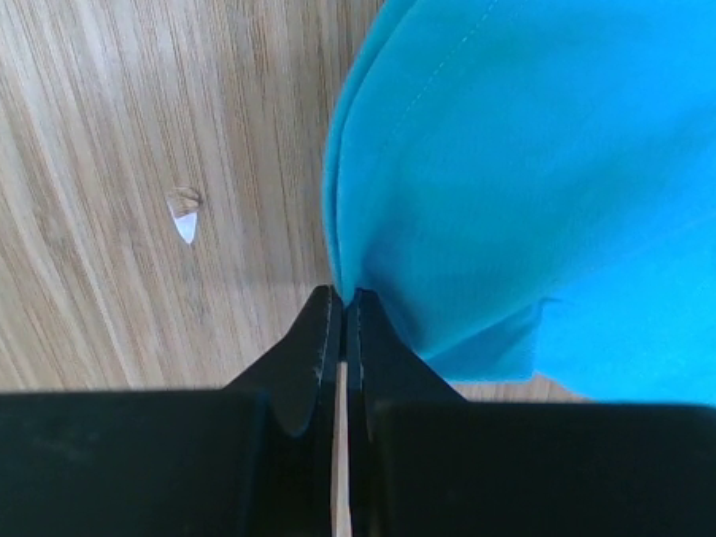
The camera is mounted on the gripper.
Input: Estimate depth: the spot at (230, 231). Answer in cm. Reply in plain English.
Output: Somewhere near 14.8 cm.
Input: Measure the spot at (197, 34) to the spot at (167, 358), straight line. Answer in cm. Reply in plain English.
Output: The distance is about 9.1 cm.
Input: Which is at a greater distance from the camera, the spot at (669, 318) or the spot at (191, 115)? Reply in plain English.
Output: Looks like the spot at (669, 318).
Input: Give me the direct distance from the spot at (230, 231) to the spot at (669, 318). Answer in cm. Reply in plain English.
Output: Approximately 12.5 cm.
Input: Which is farther from the spot the photo was taken from, the spot at (91, 367) or the spot at (197, 34)? Reply in plain English.
Output: Farther: the spot at (91, 367)
Input: Give me the depth of the spot at (108, 65). Answer in cm. Reply in plain English.
Output: 12.1 cm from the camera.
